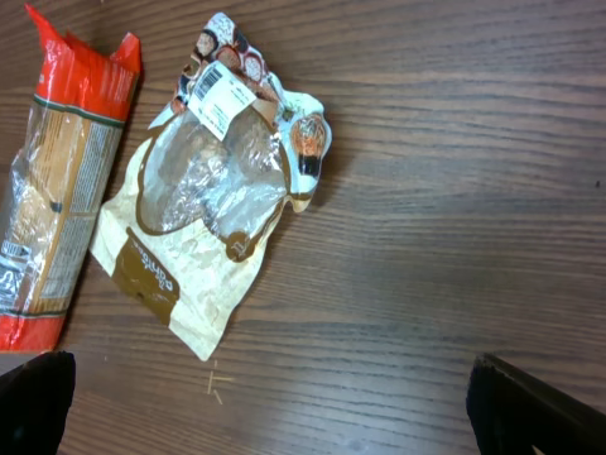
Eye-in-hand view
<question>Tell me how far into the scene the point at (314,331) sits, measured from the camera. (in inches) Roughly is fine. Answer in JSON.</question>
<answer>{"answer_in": 12}</answer>
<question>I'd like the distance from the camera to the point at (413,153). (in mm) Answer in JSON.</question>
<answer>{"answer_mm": 270}</answer>
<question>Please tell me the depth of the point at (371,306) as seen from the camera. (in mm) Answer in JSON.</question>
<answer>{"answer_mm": 286}</answer>
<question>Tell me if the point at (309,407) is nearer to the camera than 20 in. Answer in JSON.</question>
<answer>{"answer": true}</answer>
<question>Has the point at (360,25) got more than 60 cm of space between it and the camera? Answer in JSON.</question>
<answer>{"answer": false}</answer>
